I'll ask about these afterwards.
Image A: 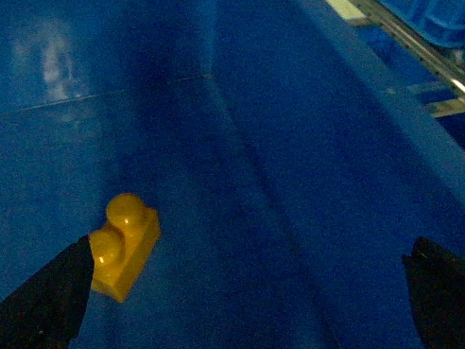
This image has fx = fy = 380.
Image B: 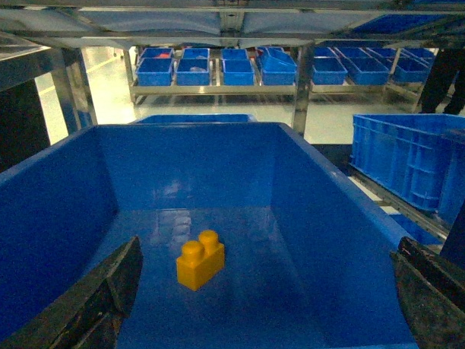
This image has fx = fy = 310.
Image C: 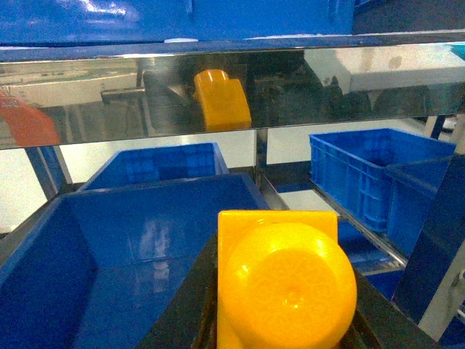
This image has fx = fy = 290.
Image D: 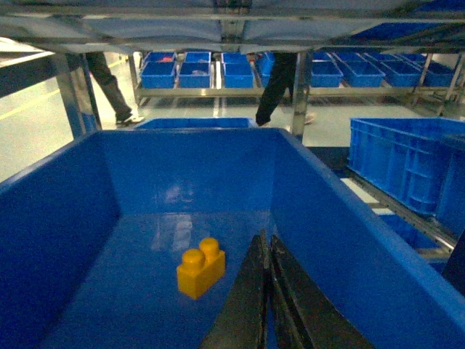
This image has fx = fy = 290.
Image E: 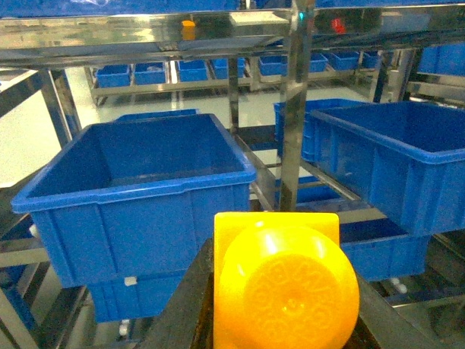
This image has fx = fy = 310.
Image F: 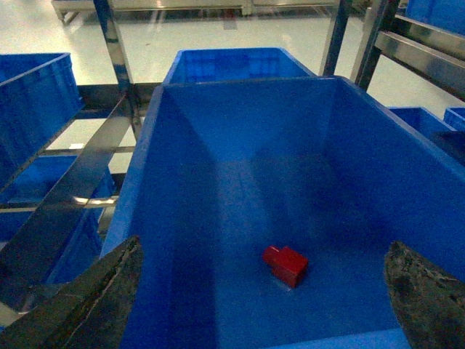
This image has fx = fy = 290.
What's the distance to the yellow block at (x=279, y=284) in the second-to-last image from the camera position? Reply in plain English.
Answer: As far as I can tell, the yellow block at (x=279, y=284) in the second-to-last image is 6.3cm from the camera.
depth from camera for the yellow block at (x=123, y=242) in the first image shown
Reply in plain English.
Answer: The yellow block at (x=123, y=242) in the first image shown has a depth from the camera of 25.4cm.
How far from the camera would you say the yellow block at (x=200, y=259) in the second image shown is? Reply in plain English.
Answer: The yellow block at (x=200, y=259) in the second image shown appears at a camera distance of 38.6cm.
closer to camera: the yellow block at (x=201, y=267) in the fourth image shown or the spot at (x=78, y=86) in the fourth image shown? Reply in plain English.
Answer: Comparing how far the yellow block at (x=201, y=267) in the fourth image shown and the spot at (x=78, y=86) in the fourth image shown are from the camera, the nearer is the yellow block at (x=201, y=267) in the fourth image shown.
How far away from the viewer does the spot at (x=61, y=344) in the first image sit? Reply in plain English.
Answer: Looking through the camera, the spot at (x=61, y=344) in the first image is about 8.4cm away.
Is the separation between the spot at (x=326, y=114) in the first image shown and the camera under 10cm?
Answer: no
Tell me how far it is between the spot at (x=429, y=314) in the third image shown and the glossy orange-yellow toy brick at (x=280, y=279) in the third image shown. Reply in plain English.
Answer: Going straight from the spot at (x=429, y=314) in the third image shown to the glossy orange-yellow toy brick at (x=280, y=279) in the third image shown covers 29.9cm.
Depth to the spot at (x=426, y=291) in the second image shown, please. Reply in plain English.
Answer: The spot at (x=426, y=291) in the second image shown is at a depth of 8.3cm.
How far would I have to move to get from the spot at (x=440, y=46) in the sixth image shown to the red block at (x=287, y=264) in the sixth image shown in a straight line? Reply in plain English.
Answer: The distance separating the spot at (x=440, y=46) in the sixth image shown and the red block at (x=287, y=264) in the sixth image shown is roughly 64.8cm.
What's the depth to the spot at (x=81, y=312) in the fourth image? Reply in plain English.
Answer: The spot at (x=81, y=312) in the fourth image lies at roughly 36.3cm from the camera.
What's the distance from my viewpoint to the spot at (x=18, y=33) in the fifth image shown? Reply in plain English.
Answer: The picture puts the spot at (x=18, y=33) in the fifth image shown at a depth of 43.6cm.
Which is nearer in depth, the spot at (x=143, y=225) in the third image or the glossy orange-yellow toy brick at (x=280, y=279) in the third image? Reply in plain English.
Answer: Looking at the spot at (x=143, y=225) in the third image and the glossy orange-yellow toy brick at (x=280, y=279) in the third image, what sits nearer the lens is the glossy orange-yellow toy brick at (x=280, y=279) in the third image.
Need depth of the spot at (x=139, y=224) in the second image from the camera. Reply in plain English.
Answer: The distance from the camera to the spot at (x=139, y=224) in the second image is 54.8cm.
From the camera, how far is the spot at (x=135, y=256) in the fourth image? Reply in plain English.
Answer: The camera sees the spot at (x=135, y=256) in the fourth image at a depth of 46.1cm.
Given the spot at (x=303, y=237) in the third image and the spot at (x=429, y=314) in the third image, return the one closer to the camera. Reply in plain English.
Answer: Looking at the spot at (x=303, y=237) in the third image and the spot at (x=429, y=314) in the third image, what sits nearer the lens is the spot at (x=303, y=237) in the third image.
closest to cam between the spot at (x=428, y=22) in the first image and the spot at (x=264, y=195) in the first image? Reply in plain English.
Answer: Weighing the spot at (x=428, y=22) in the first image against the spot at (x=264, y=195) in the first image for camera distance, the nearer is the spot at (x=264, y=195) in the first image.
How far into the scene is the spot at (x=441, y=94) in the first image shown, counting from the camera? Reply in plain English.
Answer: The spot at (x=441, y=94) in the first image shown has a depth from the camera of 58.2cm.
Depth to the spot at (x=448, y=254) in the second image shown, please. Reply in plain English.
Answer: The picture puts the spot at (x=448, y=254) in the second image shown at a depth of 28.5cm.
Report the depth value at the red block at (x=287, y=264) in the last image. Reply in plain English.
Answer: The camera sees the red block at (x=287, y=264) in the last image at a depth of 37.5cm.
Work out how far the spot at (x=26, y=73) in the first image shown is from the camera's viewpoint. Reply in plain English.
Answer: The distance from the camera to the spot at (x=26, y=73) in the first image shown is 35.7cm.
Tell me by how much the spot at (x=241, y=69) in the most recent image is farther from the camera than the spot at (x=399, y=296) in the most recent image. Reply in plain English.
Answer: The depth of the spot at (x=241, y=69) in the most recent image minus the depth of the spot at (x=399, y=296) in the most recent image comes out to 82.9cm.
